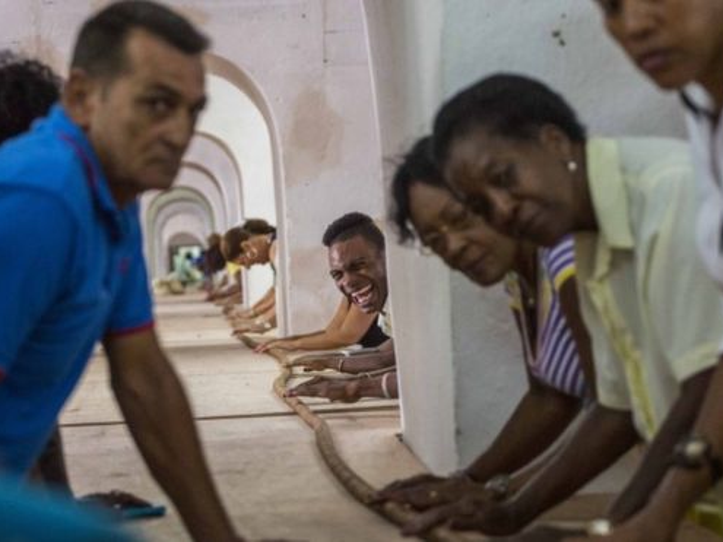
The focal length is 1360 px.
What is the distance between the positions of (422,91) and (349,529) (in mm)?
1340

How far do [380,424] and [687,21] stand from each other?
3721 millimetres

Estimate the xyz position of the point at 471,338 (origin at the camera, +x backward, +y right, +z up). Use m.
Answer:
(-3.76, 0.30, -0.19)

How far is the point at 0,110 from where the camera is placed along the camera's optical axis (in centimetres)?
285

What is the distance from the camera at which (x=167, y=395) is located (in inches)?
103

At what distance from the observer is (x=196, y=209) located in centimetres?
3664

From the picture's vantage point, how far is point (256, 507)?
3.81 m

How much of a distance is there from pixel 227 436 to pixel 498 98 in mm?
3009

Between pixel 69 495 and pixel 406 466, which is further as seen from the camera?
pixel 406 466

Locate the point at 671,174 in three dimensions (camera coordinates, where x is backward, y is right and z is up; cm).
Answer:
(-248, 57, 18)

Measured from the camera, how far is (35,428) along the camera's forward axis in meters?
2.31

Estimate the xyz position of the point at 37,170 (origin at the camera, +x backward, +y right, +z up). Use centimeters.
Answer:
(-207, -49, 15)

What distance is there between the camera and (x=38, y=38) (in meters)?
10.3

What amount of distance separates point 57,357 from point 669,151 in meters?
1.21

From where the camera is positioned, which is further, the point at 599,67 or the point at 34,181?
the point at 599,67

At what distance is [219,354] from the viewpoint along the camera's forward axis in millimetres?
9955

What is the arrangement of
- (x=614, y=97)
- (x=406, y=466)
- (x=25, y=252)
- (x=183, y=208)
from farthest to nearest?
(x=183, y=208), (x=406, y=466), (x=614, y=97), (x=25, y=252)

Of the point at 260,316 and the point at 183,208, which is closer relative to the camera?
the point at 260,316

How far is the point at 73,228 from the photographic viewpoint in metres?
2.11

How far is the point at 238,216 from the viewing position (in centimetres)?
1958

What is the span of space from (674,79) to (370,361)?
507 centimetres

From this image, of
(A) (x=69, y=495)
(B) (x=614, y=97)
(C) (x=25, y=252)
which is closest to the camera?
(C) (x=25, y=252)

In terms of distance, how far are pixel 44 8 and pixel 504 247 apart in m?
7.94
